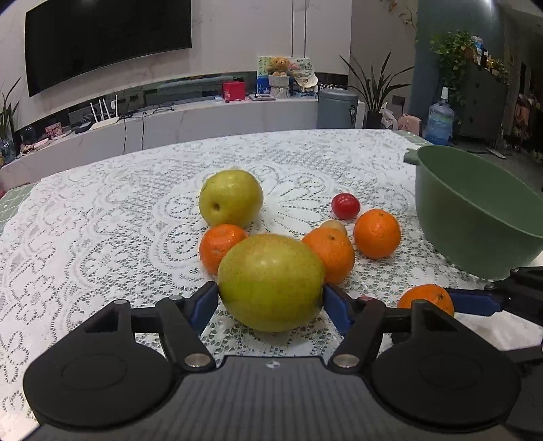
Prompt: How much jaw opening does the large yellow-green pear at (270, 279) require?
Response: 6.0 centimetres.

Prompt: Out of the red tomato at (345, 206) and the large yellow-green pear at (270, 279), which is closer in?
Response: The large yellow-green pear.

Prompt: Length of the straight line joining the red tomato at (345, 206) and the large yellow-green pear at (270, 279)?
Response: 16.0 centimetres.

